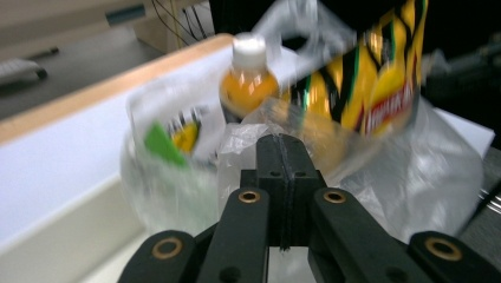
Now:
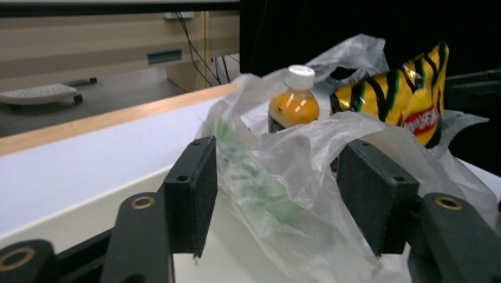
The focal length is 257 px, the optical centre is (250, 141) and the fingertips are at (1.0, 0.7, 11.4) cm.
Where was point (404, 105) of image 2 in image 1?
[367, 91]
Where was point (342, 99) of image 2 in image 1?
[282, 101]
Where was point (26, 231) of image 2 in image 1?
out of view
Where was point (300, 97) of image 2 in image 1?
[253, 74]
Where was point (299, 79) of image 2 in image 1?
[246, 59]
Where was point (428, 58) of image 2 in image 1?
[401, 15]
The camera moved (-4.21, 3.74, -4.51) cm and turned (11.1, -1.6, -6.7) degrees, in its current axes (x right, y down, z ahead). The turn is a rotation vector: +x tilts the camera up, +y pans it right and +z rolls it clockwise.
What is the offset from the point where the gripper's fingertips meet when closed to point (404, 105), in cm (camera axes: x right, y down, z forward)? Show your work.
Match in image 1: (367, 91)
Lens distortion: small
Without the rotation = (367, 91) rotated by (-11.1, 1.6, 6.7) degrees = (376, 155)
Shift in y = 155 - 105 = 50 px
Pixels from centre = 155 - 141 = 14 px
Depth = (focal length * move down - pixels from centre * move ahead) / shift = (257 * 3.74 - 14 * (-4.51)) / 50 = (961.18 - (-63.14)) / 50 = 1024.32 / 50 = 20.5 cm
Right of the camera = (x - centre x) * depth / focal length = (404 - 250) * 20.5 / 257 = 12.3 cm
Down from the camera = (y - centre y) * depth / focal length = (105 - 141) * 20.5 / 257 = -2.9 cm
From the fingertips = (right, down, depth) - fingertips = (12.3, -2.9, 20.5) - (1.0, 0.7, 11.4) = (11.3, -3.6, 9.1) cm
Is that point where the fingertips would close? no
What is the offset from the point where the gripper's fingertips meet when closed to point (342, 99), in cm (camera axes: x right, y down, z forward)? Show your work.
Match in image 1: (282, 101)
Lens distortion: small
Without the rotation = (282, 101) rotated by (-11.1, 1.6, 6.7) degrees = (290, 155)
Shift in y = 155 - 99 = 56 px
Pixels from centre = 155 - 141 = 14 px
Depth = (focal length * move down - pixels from centre * move ahead) / shift = (257 * 3.74 - 14 * (-4.51)) / 56 = (961.18 - (-63.14)) / 56 = 1024.32 / 56 = 18.3 cm
Right of the camera = (x - centre x) * depth / focal length = (342 - 250) * 18.3 / 257 = 6.6 cm
Down from the camera = (y - centre y) * depth / focal length = (99 - 141) * 18.3 / 257 = -3.0 cm
From the fingertips = (right, down, depth) - fingertips = (6.6, -3.0, 18.3) - (1.0, 0.7, 11.4) = (5.6, -3.7, 6.9) cm
Is that point where the fingertips would close? no
